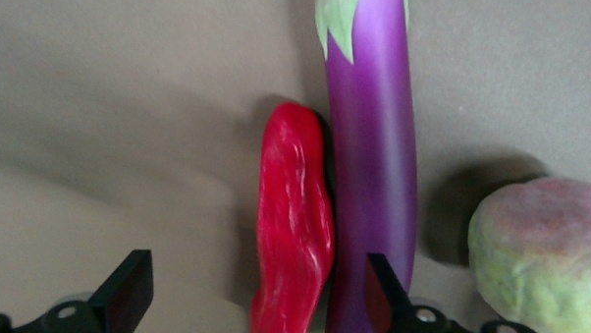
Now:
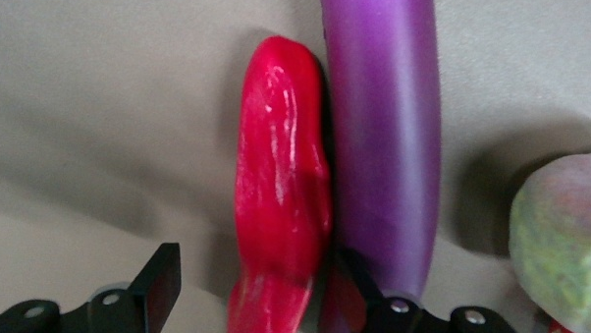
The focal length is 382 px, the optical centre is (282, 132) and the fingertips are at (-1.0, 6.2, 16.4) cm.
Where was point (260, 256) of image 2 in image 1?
[277, 272]
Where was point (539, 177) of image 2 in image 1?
[485, 204]
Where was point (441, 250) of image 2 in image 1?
[417, 263]
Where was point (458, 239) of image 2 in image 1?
[430, 253]
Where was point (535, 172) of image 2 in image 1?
[485, 198]
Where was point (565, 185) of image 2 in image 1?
[503, 211]
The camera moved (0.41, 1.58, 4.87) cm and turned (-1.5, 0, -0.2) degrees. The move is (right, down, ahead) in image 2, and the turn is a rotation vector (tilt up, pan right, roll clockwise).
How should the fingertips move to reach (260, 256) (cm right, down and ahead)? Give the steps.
Match in image 1: (277, 272)
Lens distortion: small, but the parallax is too slight for a reliable depth
Estimated depth ≈ 13.8 cm
Right of the camera = (x − centre x) × depth ÷ focal length = (260 − 282) × 13.8 ÷ 382 = -0.8 cm
Down from the camera = (y − centre y) × depth ÷ focal length = (256 − 132) × 13.8 ÷ 382 = 4.5 cm
From the fingertips = (right, down, depth) − fingertips = (-0.8, 4.5, 13.8) − (-1.0, 6.2, 16.4) = (0.2, -1.7, -2.6) cm
Would closing now pinch that exact spot? no
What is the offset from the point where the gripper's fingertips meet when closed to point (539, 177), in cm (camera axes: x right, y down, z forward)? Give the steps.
Match in image 1: (485, 204)
Lens distortion: small
Corrected for the turn = (485, 204) rotated by (1.5, 0, 0.2) degrees = (484, 194)
Disparity in x = 484 − 539 = -55 px
Pixels from centre = 484 − 282 = 202 px
Depth = (focal length × move right − pixels from centre × move ahead) ÷ disparity = (382 × 0.41 − 202 × 4.87) ÷ (-55) = (156.62 − 983.74) ÷ (-55) = -827.12 ÷ (-55) = 15.0 cm
Right of the camera = (x − centre x) × depth ÷ focal length = (539 − 282) × 15.0 ÷ 382 = 10.1 cm
Down from the camera = (y − centre y) × depth ÷ focal length = (177 − 132) × 15.0 ÷ 382 = 1.8 cm
From the fingertips = (right, down, depth) − fingertips = (10.1, 1.8, 15.0) − (-1.0, 6.2, 16.4) = (11.1, -4.4, -1.4) cm
Would closing now pinch that exact spot? no
